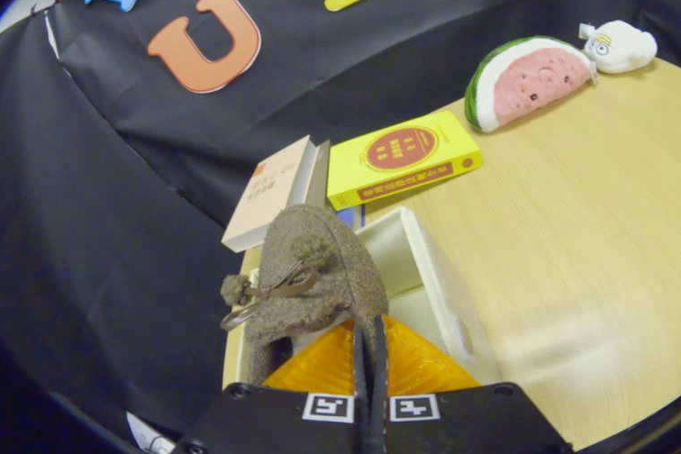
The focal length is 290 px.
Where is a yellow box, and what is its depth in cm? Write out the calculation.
Position in the image: (419, 151)
Edges: (328, 179), (471, 136)
Span in the image = sqrt((471 - 328)**2 + (179 - 136)**2) = 149 px
Real span ~ 27.4 cm
Depth = focal length * real span / span in the image = 290 * 27.4 / 149 = 53.3 cm
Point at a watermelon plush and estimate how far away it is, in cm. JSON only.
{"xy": [535, 68], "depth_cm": 43.8}
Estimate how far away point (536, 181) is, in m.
0.41
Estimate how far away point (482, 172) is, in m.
0.48
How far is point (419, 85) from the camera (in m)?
0.75
